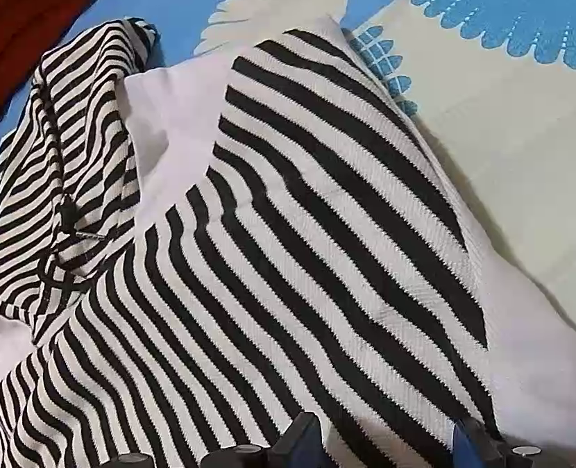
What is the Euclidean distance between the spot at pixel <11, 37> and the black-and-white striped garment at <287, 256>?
58.7 cm
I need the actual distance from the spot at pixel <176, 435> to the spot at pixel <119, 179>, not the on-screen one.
16.6 cm
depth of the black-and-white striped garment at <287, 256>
20.8 cm
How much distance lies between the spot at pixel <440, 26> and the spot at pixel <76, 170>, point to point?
26.1 cm
